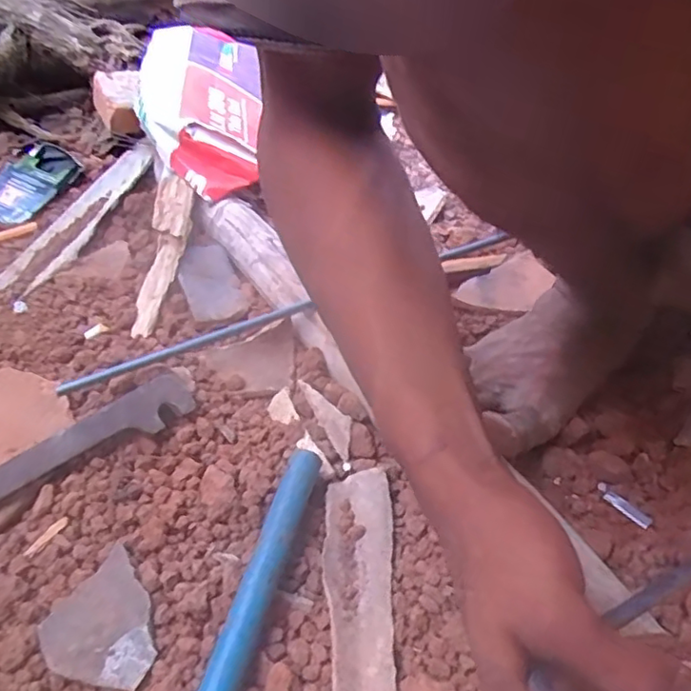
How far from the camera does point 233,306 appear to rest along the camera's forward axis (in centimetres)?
52.8

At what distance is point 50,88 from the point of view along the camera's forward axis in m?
0.709

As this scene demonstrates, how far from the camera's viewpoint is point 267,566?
0.336 m

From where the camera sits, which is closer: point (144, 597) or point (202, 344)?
point (144, 597)

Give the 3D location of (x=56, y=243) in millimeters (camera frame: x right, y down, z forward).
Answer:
(-274, -97, 584)

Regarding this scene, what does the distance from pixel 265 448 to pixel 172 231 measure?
24.3 centimetres

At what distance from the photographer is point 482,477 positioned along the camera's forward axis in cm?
26.6

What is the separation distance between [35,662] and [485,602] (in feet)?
0.778

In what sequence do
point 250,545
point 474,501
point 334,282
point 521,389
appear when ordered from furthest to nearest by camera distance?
point 521,389 > point 250,545 > point 334,282 > point 474,501

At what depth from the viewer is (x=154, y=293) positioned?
0.525m

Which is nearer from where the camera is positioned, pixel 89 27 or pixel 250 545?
pixel 250 545

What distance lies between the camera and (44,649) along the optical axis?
31.3 cm

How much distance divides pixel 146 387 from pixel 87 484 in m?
0.074

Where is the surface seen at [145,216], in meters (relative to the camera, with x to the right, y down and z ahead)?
(-0.201, -0.129, 0.618)

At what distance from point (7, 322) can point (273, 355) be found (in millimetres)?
227

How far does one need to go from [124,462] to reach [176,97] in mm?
405

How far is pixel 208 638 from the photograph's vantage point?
33.0 centimetres

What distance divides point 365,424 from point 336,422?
21 mm

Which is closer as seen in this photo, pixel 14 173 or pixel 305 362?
pixel 305 362

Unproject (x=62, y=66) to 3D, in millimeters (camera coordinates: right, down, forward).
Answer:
(-328, -323, 713)

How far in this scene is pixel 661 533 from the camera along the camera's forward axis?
1.271 feet

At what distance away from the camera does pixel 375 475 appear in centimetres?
40.3

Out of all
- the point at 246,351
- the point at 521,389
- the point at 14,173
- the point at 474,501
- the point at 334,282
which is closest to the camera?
the point at 474,501
